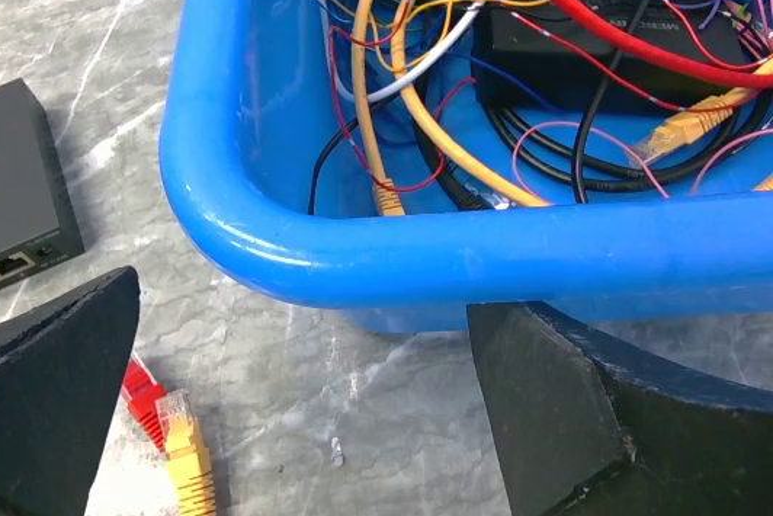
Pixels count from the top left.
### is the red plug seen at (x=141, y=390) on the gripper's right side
Nope

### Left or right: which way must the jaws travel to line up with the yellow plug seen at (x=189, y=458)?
Left

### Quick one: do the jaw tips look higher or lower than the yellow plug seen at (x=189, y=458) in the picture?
Higher

